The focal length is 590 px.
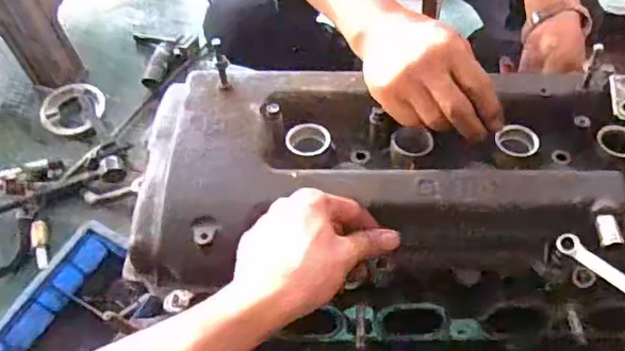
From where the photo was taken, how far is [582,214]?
0.440 metres

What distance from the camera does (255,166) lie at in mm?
475

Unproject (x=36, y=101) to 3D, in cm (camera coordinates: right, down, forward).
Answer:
(-56.4, -15.4, 129.8)

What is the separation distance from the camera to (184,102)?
51.7 cm

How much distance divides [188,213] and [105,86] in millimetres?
1013

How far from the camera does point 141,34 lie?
1.342m

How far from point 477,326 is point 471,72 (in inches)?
8.49

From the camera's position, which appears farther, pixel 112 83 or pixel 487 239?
pixel 112 83

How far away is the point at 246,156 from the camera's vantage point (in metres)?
0.476

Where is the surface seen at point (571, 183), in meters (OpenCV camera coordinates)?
(0.201, 0.006, 0.443)

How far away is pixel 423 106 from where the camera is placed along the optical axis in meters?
0.462

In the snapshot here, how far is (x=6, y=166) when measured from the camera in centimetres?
117.5

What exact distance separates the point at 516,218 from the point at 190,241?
0.250 metres

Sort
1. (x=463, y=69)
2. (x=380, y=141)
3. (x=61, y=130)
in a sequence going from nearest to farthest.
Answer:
(x=463, y=69) < (x=380, y=141) < (x=61, y=130)

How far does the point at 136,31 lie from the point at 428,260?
1.065 meters

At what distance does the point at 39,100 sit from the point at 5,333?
1.724 feet

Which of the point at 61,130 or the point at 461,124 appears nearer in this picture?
the point at 461,124

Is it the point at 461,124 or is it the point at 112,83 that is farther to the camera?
the point at 112,83

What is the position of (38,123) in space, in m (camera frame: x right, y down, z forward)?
(-0.541, -0.104, 1.257)

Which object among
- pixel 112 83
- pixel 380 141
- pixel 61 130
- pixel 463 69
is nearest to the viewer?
pixel 463 69

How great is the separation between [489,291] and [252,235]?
0.679ft

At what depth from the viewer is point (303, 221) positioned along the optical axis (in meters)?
0.388

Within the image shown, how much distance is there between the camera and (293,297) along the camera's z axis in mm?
352
